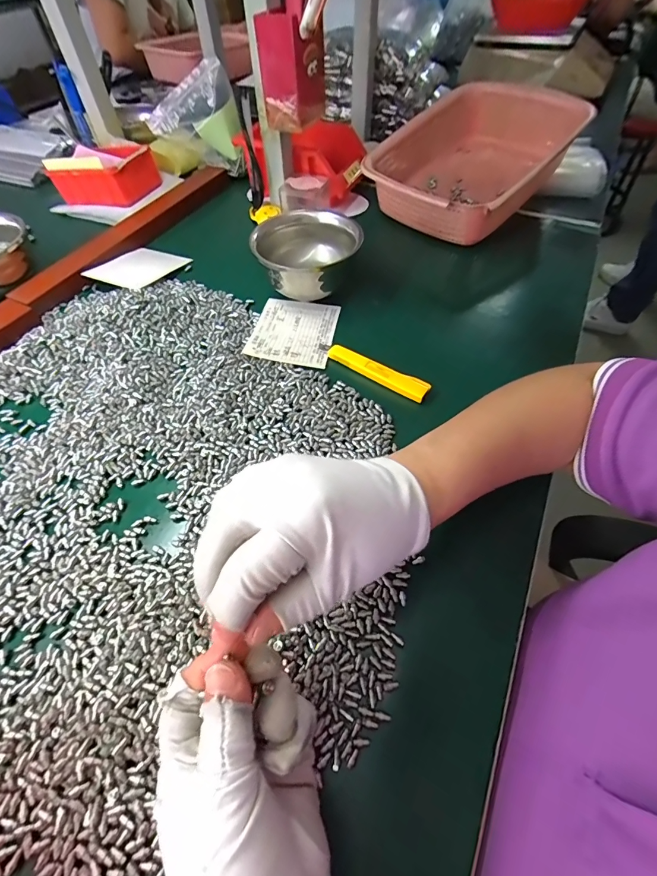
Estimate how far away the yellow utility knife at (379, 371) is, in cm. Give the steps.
Edges: (327, 349), (426, 395)
Physical size parallel to the image plane ≈ 11.2 cm
Size in the image = sqrt((426 - 327)^2 + (395 - 349)^2) = 109 px
Focal length ≈ 390 px
Distance from the camera = focal length * physical size / size in the image = 390 * 11.2 / 109 = 40.1 cm
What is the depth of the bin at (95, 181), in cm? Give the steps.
Edges: (46, 175), (159, 171)
Physical size parallel to the image plane ≈ 17.6 cm
Size in the image = sqrt((159 - 46)^2 + (175 - 171)^2) = 113 px
Distance from the camera = focal length * physical size / size in the image = 390 * 17.6 / 113 = 60.7 cm
